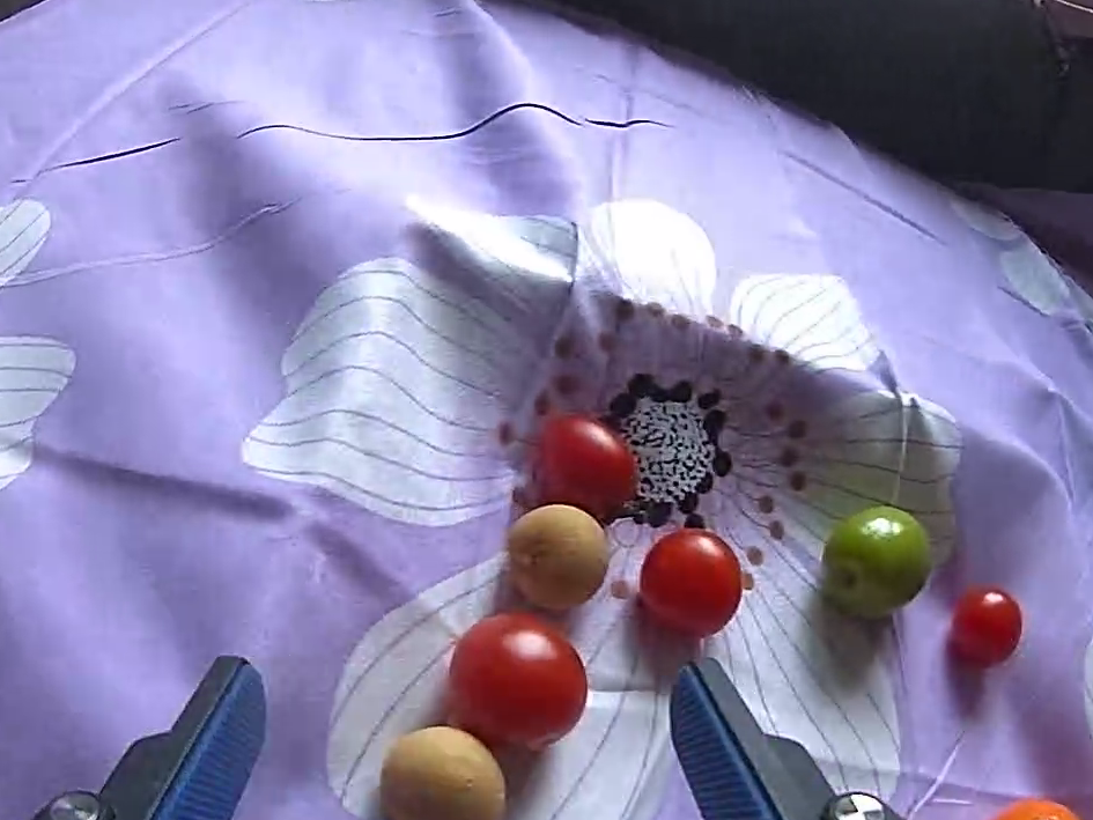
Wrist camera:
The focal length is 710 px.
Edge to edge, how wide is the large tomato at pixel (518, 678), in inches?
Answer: 1.2in
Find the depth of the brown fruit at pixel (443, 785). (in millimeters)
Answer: 135mm
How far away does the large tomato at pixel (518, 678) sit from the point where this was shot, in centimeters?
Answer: 14.8cm
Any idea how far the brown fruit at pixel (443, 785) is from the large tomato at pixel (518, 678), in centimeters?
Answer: 2.8cm
